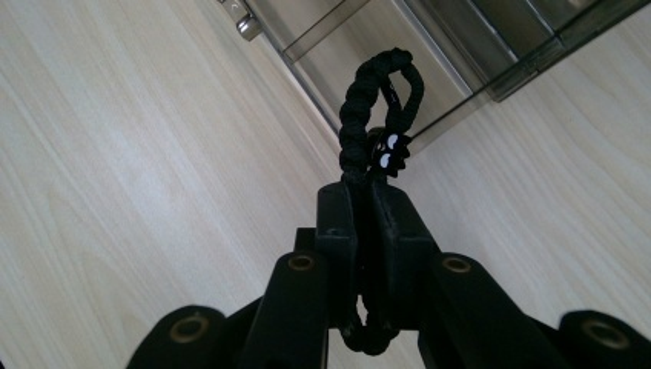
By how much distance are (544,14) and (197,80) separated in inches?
8.36

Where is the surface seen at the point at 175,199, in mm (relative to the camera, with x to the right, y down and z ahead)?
(-86, 8, 193)

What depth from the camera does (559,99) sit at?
0.195 meters

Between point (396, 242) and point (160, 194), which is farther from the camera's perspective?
point (160, 194)

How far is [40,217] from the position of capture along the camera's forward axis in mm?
192

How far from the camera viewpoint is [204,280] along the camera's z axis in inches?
7.43

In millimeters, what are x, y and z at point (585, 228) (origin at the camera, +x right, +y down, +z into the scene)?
(150, 25, 190)

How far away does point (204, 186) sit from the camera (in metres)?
0.193

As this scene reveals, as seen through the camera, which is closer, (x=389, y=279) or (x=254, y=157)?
(x=389, y=279)

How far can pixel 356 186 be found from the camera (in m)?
0.092

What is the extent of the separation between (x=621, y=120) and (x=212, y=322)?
245 mm

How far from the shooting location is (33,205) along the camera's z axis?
19.3 centimetres

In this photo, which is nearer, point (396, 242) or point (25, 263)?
point (396, 242)

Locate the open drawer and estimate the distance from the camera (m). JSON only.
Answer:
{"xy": [323, 69], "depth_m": 0.198}

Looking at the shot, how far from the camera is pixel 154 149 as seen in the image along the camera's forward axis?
0.640 ft

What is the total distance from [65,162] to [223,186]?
0.095 metres

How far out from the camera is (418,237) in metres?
0.071

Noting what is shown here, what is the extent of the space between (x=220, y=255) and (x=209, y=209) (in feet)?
0.089
